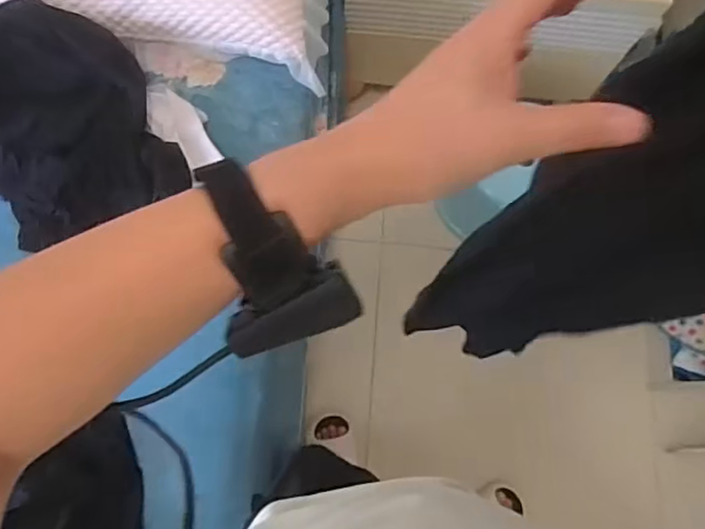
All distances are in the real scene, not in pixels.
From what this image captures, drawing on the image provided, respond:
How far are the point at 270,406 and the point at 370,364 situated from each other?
1.765 ft

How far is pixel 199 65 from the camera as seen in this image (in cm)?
99.9

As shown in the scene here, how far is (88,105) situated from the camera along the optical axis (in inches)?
35.77

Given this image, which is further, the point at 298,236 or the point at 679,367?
the point at 679,367

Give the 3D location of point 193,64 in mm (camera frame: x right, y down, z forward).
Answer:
(-270, -339, 1001)

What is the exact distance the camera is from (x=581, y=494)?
5.001 feet

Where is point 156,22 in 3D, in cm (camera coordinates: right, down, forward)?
(-32.0, -39.3, 95.2)

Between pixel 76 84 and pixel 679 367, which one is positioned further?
pixel 679 367

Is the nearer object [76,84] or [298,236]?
[298,236]

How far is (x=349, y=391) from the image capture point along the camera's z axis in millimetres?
1463

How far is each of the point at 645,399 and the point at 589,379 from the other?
0.406ft

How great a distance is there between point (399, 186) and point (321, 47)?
85.6 centimetres

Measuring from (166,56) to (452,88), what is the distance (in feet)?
2.791

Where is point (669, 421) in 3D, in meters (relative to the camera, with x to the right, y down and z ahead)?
(0.710, 0.348, 1.496)

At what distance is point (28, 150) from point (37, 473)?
46.0cm

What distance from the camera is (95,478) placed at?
830mm

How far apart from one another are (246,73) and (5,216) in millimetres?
444

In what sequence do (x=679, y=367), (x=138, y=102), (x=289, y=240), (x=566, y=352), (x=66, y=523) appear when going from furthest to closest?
(x=566, y=352) → (x=679, y=367) → (x=138, y=102) → (x=66, y=523) → (x=289, y=240)

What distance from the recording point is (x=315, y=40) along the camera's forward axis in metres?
1.032

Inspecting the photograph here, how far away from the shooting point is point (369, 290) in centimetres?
149.8

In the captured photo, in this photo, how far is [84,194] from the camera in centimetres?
86.3

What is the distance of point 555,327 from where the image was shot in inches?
27.20

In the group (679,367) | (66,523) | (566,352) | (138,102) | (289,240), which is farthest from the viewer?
(566,352)
